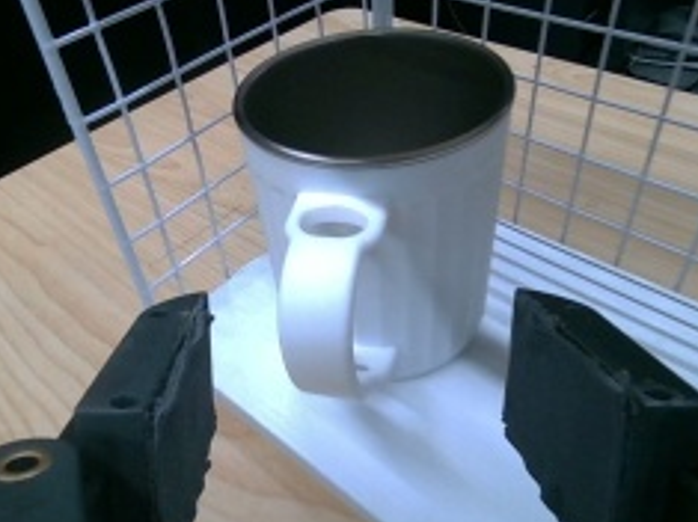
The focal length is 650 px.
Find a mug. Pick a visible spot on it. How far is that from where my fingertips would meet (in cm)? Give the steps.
Where the fingertips would meet: at (358, 342), depth ≈ 11.2 cm
Mug: at (372, 108), depth ≈ 24.5 cm
Ahead = object depth - fingertip depth = 24.5 - 11.2 = 13.3 cm
Right of the fingertips ≈ 1.6 cm
Down from the fingertips ≈ -7.9 cm
Straight-line distance = sqrt(ahead^2 + right^2 + down^2) = sqrt(13.3^2 + 1.6^2 + (-7.9)^2) = 15.6 cm
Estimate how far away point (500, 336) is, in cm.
25.8
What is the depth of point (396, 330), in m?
0.22
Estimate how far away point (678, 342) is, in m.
0.25
